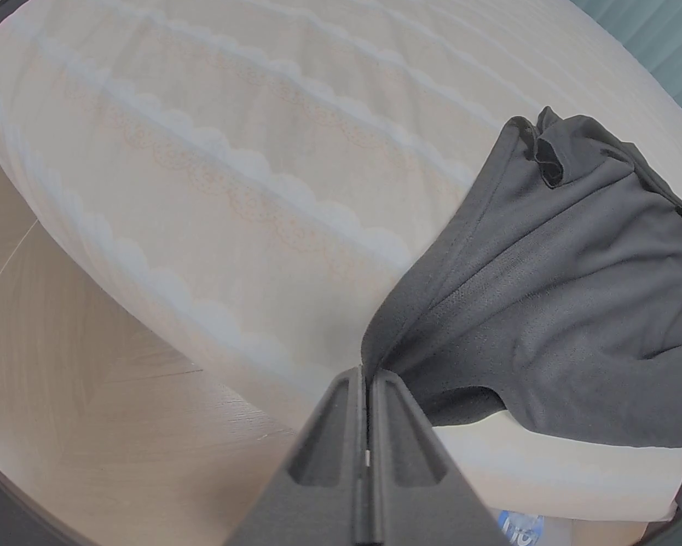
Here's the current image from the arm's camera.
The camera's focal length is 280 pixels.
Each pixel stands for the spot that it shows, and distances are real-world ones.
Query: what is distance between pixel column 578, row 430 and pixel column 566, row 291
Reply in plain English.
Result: The vector from pixel column 578, row 430 to pixel column 566, row 291 has a length of 0.092 m.
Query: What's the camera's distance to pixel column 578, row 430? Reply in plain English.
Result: By my estimate, pixel column 578, row 430 is 0.136 m from the camera.
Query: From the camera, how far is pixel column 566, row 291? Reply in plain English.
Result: The distance from the camera to pixel column 566, row 291 comes out to 0.147 m.
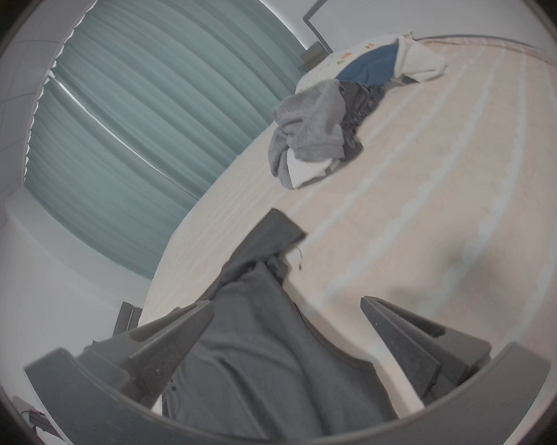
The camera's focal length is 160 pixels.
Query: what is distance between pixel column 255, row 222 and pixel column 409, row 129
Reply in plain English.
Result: The vector from pixel column 255, row 222 to pixel column 409, row 129 has a length of 0.331 m.
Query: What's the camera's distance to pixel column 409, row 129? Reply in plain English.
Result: By my estimate, pixel column 409, row 129 is 0.189 m from the camera.
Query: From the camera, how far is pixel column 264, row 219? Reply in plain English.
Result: The distance from the camera to pixel column 264, row 219 comes out to 0.302 m.
